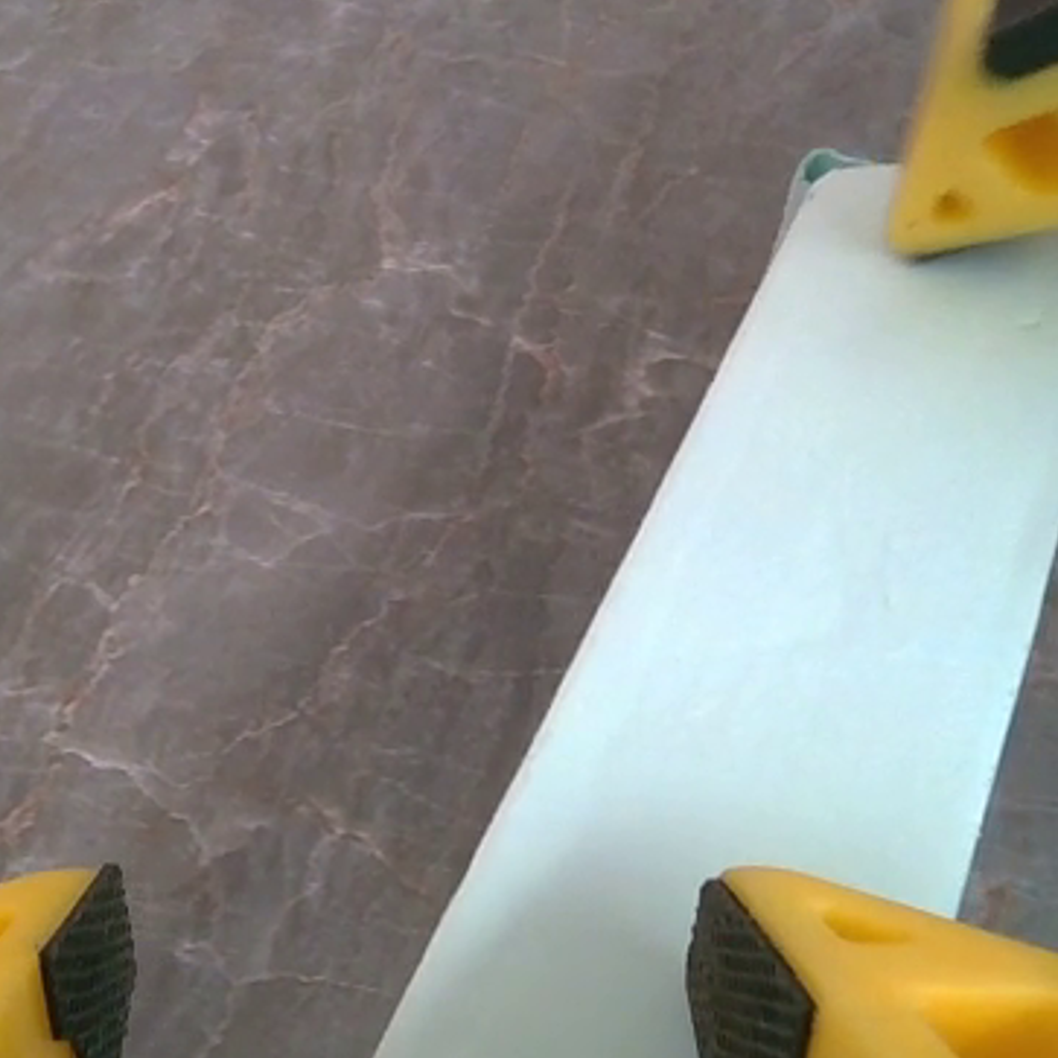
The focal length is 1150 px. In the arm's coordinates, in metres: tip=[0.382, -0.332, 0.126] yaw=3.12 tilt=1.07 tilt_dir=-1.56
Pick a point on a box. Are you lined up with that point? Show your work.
Box: at (849, 558)
Going straight down, the gripper lands at: (423, 965)
Gap right in the image ≈ 0.045 m
Gap up in the image ≈ 0.038 m
Image right, in the arm's axes = (cos(yaw), sin(yaw)) = (cos(3.12), sin(3.12)) = (-1.000, 0.022)
Image up, in the arm's axes = (-sin(yaw), cos(yaw)) = (-0.022, -1.000)
Move = gap right * image right + gap up * image up = 0.045 * (-1.000, 0.022) + 0.038 * (-0.022, -1.000) = (-0.046, -0.037) m
Goal = tip + move = (0.382, -0.332) + (-0.046, -0.037) = (0.336, -0.369) m
Length of the move = sqrt((-0.046)^2 + (-0.037)^2) = 0.059 m
Lined up (within 0.02 m)? 0.059 >= 0.02, so no
